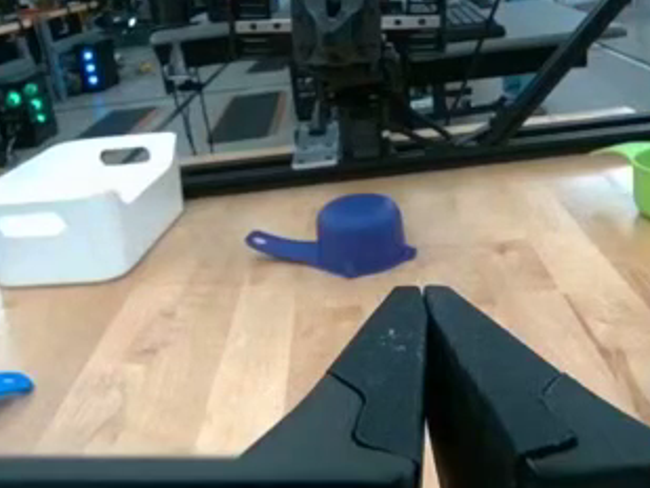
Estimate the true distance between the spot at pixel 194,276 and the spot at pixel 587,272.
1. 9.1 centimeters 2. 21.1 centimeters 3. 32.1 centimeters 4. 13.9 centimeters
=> 3
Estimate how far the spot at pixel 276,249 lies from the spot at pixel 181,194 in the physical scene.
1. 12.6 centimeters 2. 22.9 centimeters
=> 2
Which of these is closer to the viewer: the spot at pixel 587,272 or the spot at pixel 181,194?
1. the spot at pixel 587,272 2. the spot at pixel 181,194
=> 1
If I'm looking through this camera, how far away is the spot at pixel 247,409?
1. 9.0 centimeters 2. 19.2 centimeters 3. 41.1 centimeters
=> 3
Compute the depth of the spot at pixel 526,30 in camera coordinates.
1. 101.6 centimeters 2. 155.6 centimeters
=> 1
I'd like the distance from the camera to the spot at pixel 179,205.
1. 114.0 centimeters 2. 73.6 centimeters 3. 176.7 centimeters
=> 2
